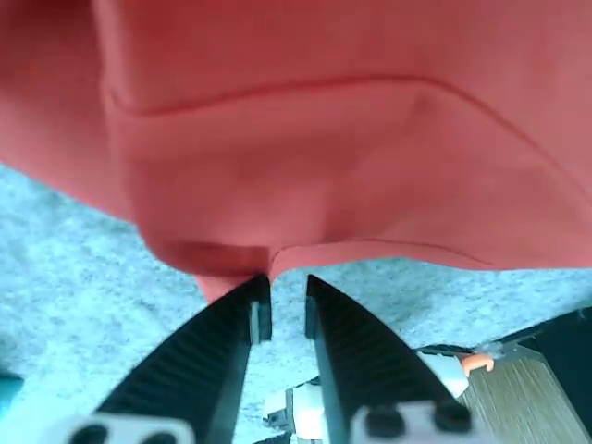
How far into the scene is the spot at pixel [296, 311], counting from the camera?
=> ~179 millimetres.
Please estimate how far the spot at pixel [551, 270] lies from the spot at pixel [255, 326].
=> ~145 millimetres.
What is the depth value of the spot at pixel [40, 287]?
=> ~140 millimetres.
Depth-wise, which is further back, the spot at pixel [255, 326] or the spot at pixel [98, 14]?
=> The spot at pixel [255, 326].
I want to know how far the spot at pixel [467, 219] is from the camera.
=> ~141 millimetres.
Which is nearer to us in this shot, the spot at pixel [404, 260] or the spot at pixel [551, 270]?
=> The spot at pixel [404, 260].
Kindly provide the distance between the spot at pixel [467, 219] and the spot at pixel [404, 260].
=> ~31 millimetres.
